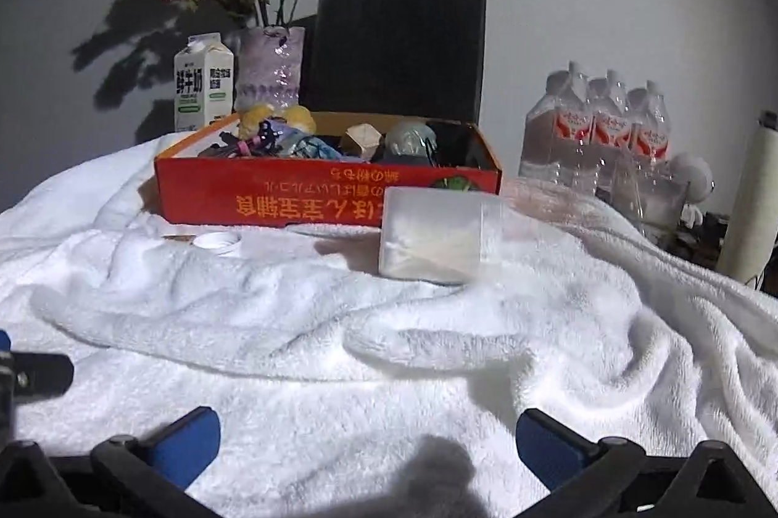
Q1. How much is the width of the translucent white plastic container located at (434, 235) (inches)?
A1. 2.6 inches

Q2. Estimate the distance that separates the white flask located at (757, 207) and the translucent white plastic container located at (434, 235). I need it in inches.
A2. 14.9 inches

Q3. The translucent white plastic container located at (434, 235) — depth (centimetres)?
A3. 30.2 centimetres

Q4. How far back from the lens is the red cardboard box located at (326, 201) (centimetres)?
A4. 40.0 centimetres

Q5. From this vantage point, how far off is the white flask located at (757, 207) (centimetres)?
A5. 35.2 centimetres

